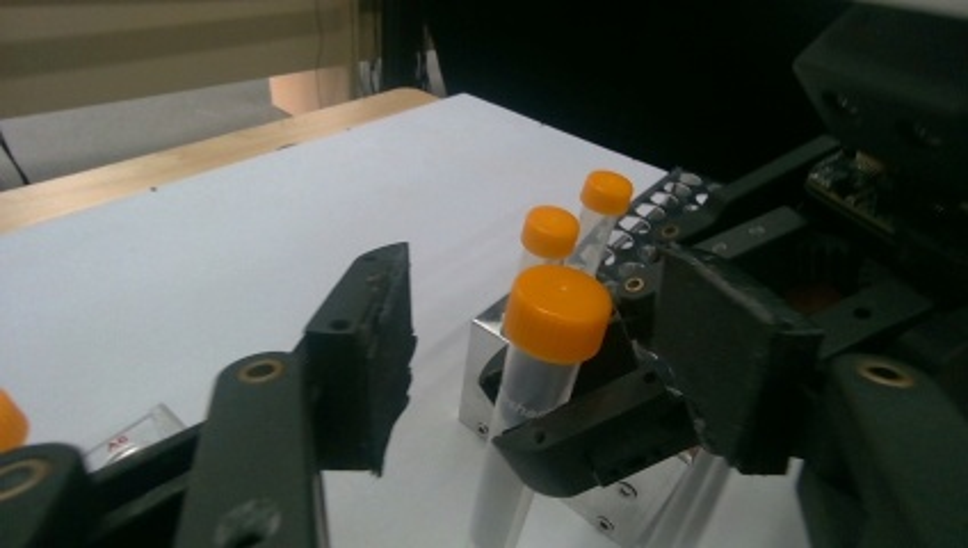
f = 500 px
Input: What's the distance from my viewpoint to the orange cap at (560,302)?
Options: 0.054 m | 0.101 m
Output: 0.101 m
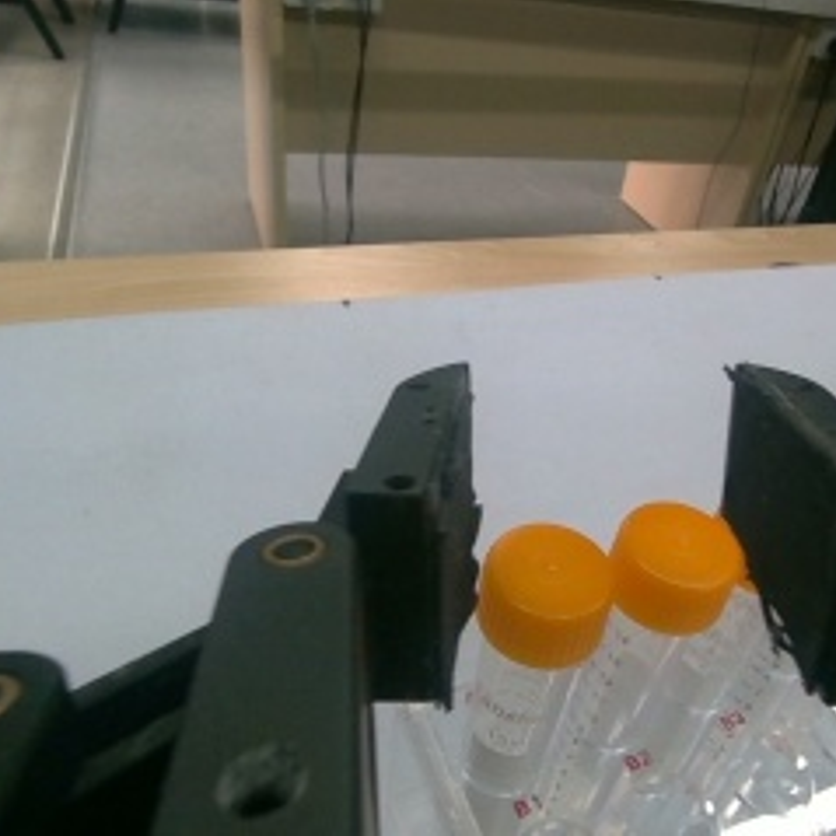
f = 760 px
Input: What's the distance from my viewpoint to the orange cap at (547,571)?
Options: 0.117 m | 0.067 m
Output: 0.117 m
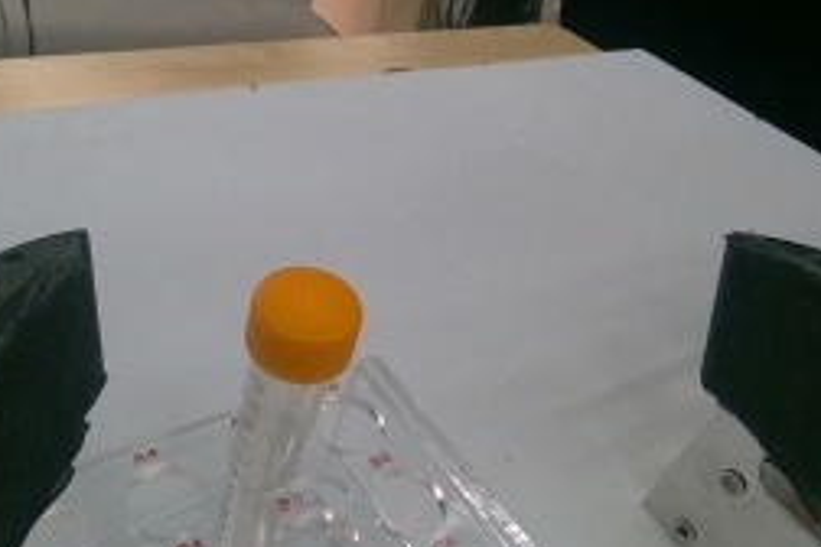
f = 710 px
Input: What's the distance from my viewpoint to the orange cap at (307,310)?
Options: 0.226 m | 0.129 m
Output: 0.129 m
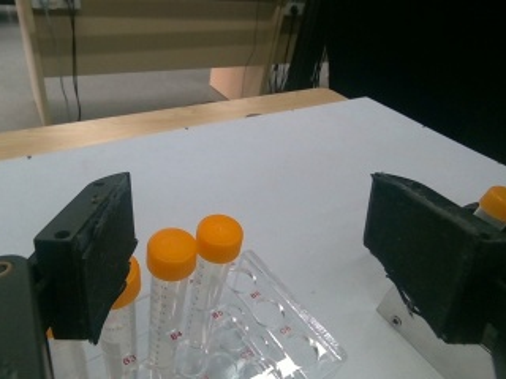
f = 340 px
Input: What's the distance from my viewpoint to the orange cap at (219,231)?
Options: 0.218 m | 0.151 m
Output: 0.151 m
